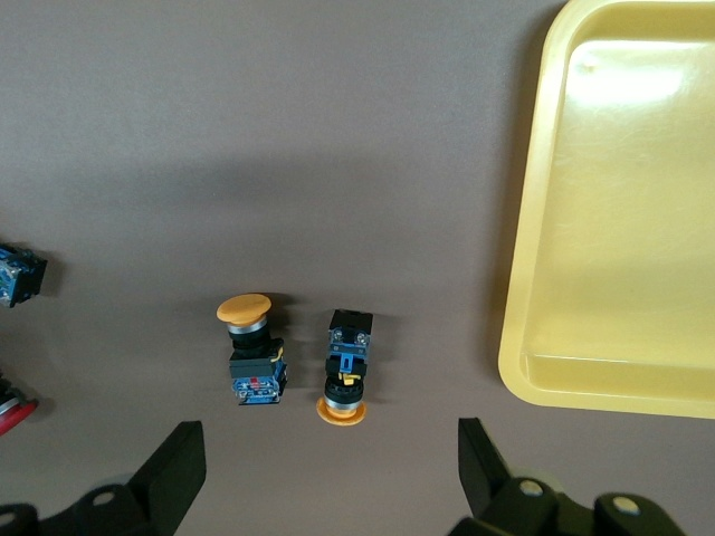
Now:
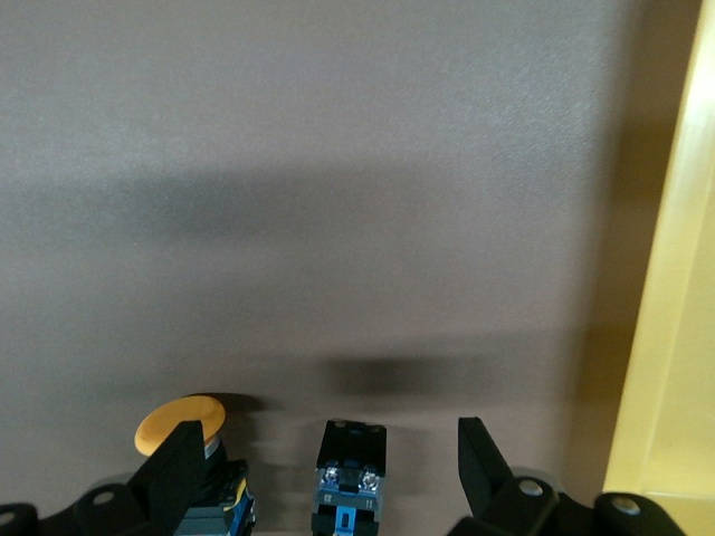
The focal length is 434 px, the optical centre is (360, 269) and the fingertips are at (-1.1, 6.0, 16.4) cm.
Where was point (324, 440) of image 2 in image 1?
[333, 319]
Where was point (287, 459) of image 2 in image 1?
[309, 337]
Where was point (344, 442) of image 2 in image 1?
[346, 319]
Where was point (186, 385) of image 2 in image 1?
[243, 288]
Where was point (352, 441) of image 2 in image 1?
[350, 319]
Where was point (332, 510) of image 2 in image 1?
[338, 357]
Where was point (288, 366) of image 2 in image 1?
[310, 275]
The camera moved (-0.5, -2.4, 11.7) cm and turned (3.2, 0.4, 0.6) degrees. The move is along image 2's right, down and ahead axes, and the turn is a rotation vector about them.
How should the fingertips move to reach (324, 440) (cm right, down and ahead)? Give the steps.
Same point in image 1: (333, 319)
Lens distortion: small
Corrected for the turn = (333, 319) rotated by (-3.2, -0.4, -0.6) degrees = (330, 344)
Shift in y = 344 - 440 = -96 px
Pixels from centre = 344 - 269 = 75 px
Depth = (focal length * move down - pixels from centre * move ahead) / shift = (434 * (-2.4) - 75 * 11.7) / (-96) = (-1041.6 - 877.5) / (-96) = -1919.1 / (-96) = 20.0 cm
Right of the camera = (x - centre x) * depth / focal length = (324 - 360) * 20.0 / 434 = -1.7 cm
Down from the camera = (y - centre y) * depth / focal length = (440 - 269) * 20.0 / 434 = 7.9 cm
From the fingertips = (right, down, depth) - fingertips = (-1.7, 7.9, 20.0) - (-1.1, 6.0, 16.4) = (-0.6, 1.9, 3.6) cm
Between the fingers? no
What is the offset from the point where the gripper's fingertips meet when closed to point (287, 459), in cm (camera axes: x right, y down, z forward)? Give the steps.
Same point in image 1: (309, 337)
Lens distortion: small
Corrected for the turn = (309, 337) rotated by (-3.2, -0.4, -0.6) degrees = (306, 363)
Shift in y = 363 - 459 = -96 px
Pixels from centre = 363 - 269 = 94 px
Depth = (focal length * move down - pixels from centre * move ahead) / shift = (434 * (-2.4) - 94 * 11.7) / (-96) = (-1041.6 - 1099.8) / (-96) = -2141.4 / (-96) = 22.3 cm
Right of the camera = (x - centre x) * depth / focal length = (287 - 360) * 22.3 / 434 = -3.8 cm
Down from the camera = (y - centre y) * depth / focal length = (459 - 269) * 22.3 / 434 = 9.8 cm
From the fingertips = (right, down, depth) - fingertips = (-3.8, 9.8, 22.3) - (-1.1, 6.0, 16.4) = (-2.7, 3.8, 5.9) cm
Between the fingers? no
